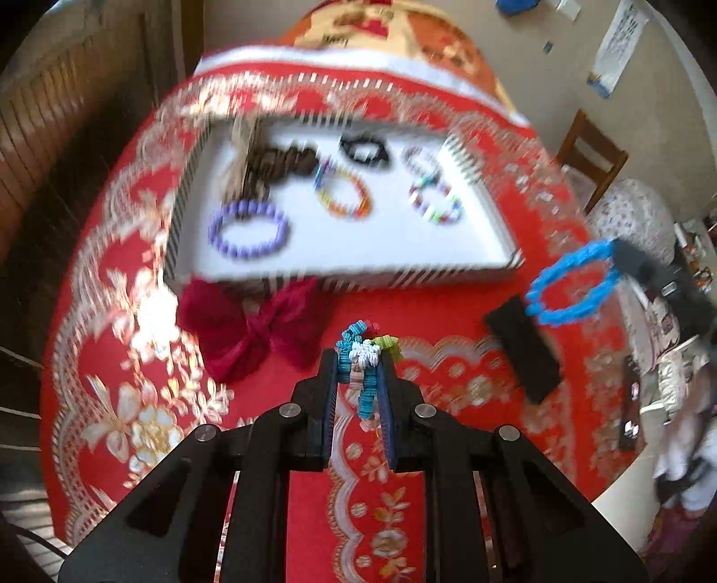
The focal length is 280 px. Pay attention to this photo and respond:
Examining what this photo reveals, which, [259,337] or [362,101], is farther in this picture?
[362,101]

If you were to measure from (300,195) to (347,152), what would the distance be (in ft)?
0.292

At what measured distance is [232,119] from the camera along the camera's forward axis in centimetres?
26.2

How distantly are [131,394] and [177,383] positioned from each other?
4.7 centimetres

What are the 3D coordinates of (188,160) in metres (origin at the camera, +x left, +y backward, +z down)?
(0.165, -0.216, -0.133)

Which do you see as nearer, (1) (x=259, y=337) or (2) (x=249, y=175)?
(1) (x=259, y=337)

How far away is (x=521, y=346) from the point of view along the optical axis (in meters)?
0.222

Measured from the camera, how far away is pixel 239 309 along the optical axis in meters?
0.178

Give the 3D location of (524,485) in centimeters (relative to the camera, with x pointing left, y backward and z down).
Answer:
(-4.1, -4.5, 4.6)

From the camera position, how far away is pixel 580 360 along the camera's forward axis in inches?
10.40

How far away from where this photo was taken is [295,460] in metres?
0.066

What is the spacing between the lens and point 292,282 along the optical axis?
194 millimetres

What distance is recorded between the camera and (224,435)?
7.1 cm

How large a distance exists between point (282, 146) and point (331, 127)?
6.8cm

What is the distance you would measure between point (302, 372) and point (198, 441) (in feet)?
0.457

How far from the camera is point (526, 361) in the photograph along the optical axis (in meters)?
0.219

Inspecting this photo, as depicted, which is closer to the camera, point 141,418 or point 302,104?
point 141,418
